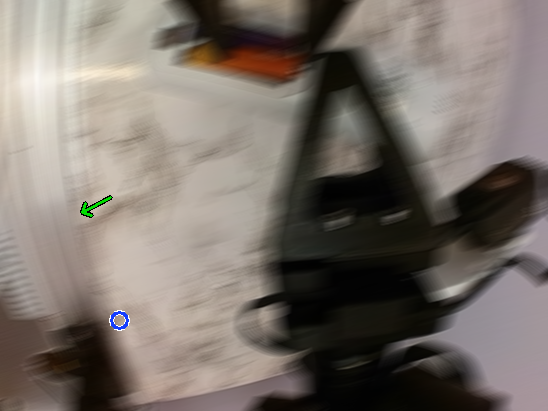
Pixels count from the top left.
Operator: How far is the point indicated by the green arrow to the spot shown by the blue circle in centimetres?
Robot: 16.4 cm
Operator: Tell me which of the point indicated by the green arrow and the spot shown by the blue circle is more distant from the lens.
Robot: the spot shown by the blue circle
